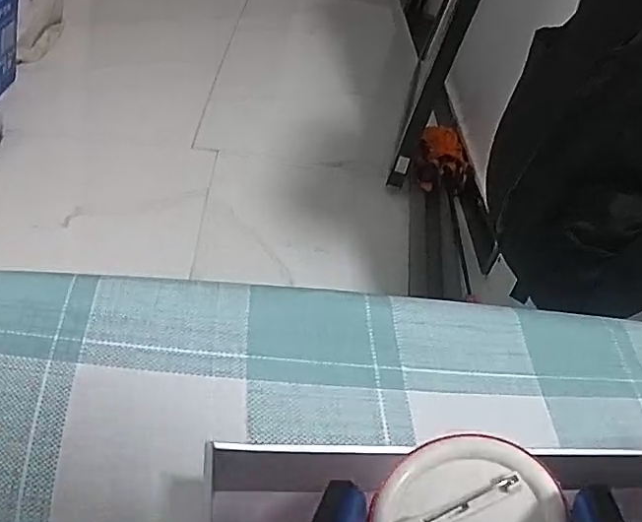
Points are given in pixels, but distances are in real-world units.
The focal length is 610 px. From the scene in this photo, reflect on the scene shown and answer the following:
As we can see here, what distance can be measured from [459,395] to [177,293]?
0.452 feet

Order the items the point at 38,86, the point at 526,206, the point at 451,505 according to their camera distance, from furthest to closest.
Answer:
the point at 38,86
the point at 526,206
the point at 451,505

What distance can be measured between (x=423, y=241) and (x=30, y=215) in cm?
66.3

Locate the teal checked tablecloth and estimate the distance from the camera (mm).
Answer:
(73, 393), 226 mm

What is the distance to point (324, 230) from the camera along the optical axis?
1012 millimetres

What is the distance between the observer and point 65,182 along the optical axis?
0.98m

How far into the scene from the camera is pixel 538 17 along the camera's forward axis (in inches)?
38.09

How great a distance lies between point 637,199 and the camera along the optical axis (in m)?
0.44

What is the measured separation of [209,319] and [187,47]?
52.55 inches

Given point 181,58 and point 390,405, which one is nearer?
point 390,405

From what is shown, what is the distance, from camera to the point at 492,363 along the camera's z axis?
0.928 feet

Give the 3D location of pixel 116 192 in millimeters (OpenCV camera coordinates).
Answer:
(-349, -122, 988)

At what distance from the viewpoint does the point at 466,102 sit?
4.104 feet

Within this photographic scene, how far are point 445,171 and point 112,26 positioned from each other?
1005mm

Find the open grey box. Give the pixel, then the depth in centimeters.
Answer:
(289,462), 16.2 centimeters

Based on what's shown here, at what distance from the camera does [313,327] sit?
0.28m

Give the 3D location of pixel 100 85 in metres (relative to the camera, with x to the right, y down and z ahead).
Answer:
(-0.494, -0.390, 1.237)

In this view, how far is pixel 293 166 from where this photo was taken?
1.14m

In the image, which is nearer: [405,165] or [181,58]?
[405,165]
